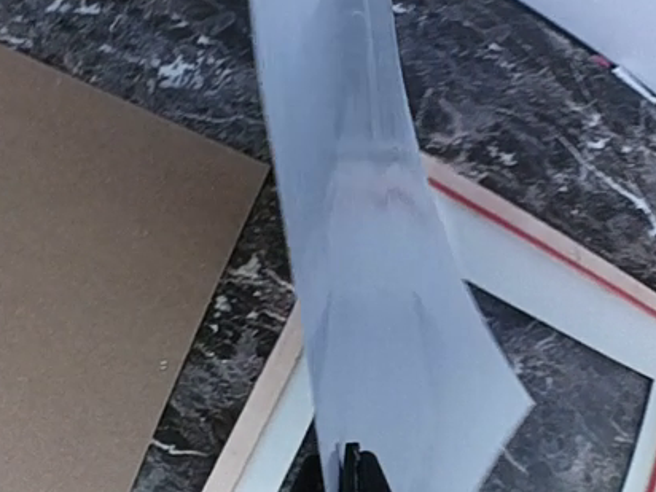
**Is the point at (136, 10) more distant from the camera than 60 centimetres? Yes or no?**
no

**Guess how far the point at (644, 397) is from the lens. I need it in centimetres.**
approx. 39.1 centimetres

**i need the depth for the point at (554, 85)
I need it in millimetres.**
approx. 452 millimetres

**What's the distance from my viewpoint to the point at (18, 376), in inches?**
approx. 11.2 inches

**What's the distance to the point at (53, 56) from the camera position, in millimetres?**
approx. 345 millimetres

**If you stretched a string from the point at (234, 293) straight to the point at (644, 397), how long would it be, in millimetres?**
approx. 338 millimetres

